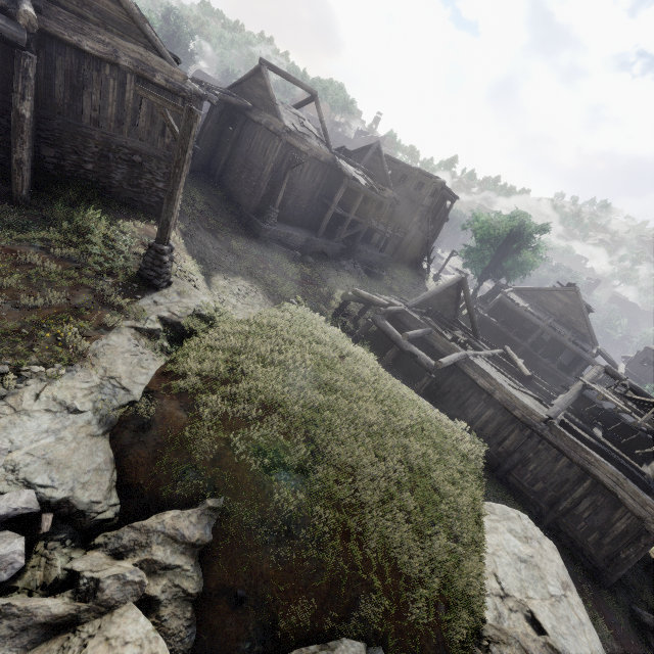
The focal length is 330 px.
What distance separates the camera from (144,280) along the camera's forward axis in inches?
376

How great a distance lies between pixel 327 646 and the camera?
488 centimetres

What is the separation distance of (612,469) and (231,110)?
31.1 meters

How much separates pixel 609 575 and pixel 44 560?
18.5m

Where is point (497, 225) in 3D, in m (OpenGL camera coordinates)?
(21.22, 12.68, -40.78)

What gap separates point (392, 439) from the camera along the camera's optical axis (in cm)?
791

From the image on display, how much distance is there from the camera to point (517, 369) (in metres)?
21.5

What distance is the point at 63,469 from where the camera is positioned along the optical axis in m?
4.93

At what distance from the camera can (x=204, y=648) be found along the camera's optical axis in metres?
4.74

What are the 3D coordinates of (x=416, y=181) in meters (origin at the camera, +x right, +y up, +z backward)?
(9.64, 15.70, -35.25)

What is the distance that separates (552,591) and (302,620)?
8.99 meters

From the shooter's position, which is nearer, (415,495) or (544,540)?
(415,495)

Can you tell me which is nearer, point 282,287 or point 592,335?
point 282,287

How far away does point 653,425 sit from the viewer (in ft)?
46.5

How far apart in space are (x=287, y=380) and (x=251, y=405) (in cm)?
125

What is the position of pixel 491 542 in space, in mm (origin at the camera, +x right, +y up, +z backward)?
(5325, -6984, -10617)

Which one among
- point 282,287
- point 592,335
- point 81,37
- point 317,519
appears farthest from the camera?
point 592,335

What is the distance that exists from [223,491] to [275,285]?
14.6 metres

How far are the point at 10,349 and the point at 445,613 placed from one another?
922 centimetres

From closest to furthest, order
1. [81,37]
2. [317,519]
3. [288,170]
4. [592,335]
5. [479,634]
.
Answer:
[317,519], [479,634], [81,37], [288,170], [592,335]

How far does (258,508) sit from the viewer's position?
5.79 m

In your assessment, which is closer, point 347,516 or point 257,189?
point 347,516

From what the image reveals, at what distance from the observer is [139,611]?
165 inches
